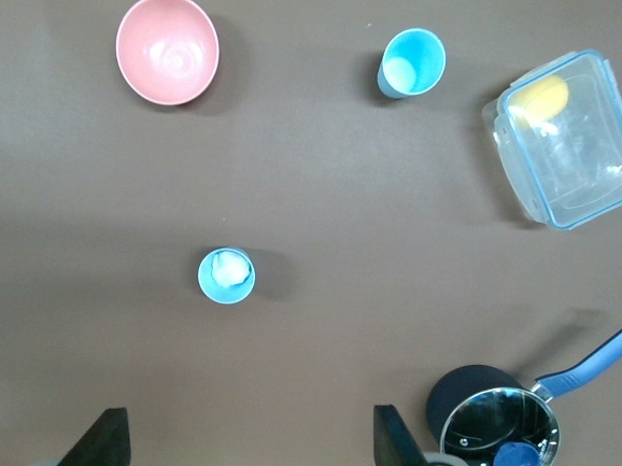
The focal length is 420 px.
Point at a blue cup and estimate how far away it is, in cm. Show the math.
Location: (412, 65)
Opposite edges: (411, 28), (411, 95)
Apparent size = 95 - 28 = 67 px
True size ≈ 8.8 cm
Distance from the camera = focal length * true size / apparent size = 420 * 8.8 / 67 = 55.2 cm
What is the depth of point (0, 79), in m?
0.604
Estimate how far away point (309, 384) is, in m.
0.685
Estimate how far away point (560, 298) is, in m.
0.645
